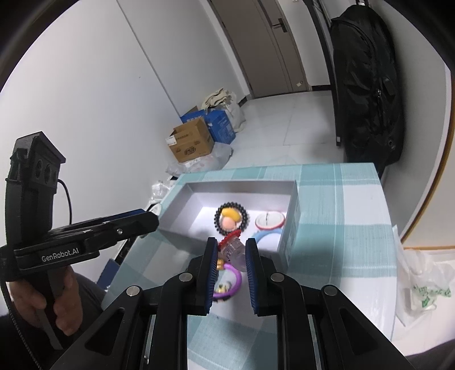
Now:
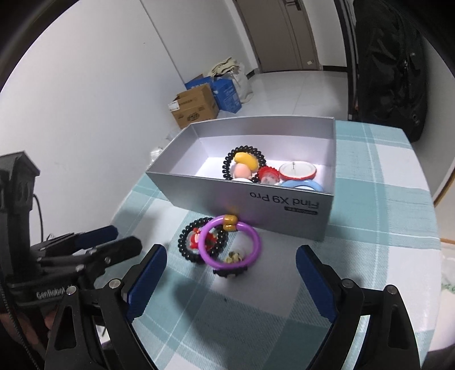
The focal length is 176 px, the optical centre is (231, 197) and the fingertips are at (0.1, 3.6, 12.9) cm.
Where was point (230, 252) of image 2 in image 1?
[219, 285]
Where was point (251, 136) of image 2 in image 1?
[234, 194]
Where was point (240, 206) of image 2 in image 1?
[226, 252]
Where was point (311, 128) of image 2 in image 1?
[278, 188]
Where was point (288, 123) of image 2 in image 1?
[261, 185]
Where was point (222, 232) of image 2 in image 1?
[215, 271]
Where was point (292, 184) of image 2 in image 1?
[263, 234]
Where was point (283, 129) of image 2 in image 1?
[258, 189]
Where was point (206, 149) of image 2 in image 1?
[201, 201]
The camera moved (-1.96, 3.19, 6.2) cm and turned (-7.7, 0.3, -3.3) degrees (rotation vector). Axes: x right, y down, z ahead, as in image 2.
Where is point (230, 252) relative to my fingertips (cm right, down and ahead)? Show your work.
In image 1: (219, 285)
Lens distortion: too large to triangulate
Depth by eye ≈ 14.7 cm
Right of the camera ≈ -0.1 cm
Down from the camera ≈ 4.8 cm
Offset = (right, down, depth) - fingertips = (-0.1, 4.8, 14.7) - (0.1, 3.6, 12.9) = (-0.2, 1.2, 1.8) cm
Between the fingers? maybe
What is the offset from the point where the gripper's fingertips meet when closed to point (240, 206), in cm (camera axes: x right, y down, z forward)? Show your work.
In image 1: (226, 252)
Lens distortion: too large to triangulate
Depth by eye ≈ 14.2 cm
Right of the camera = (x - centre x) * depth / focal length = (240 - 231) * 14.2 / 176 = 0.7 cm
Down from the camera = (y - centre y) * depth / focal length = (206 - 197) * 14.2 / 176 = 0.7 cm
Offset = (right, down, depth) - fingertips = (0.7, 0.7, 14.2) - (0.1, 3.6, 12.9) = (0.6, -2.9, 1.3) cm
Between the fingers? no
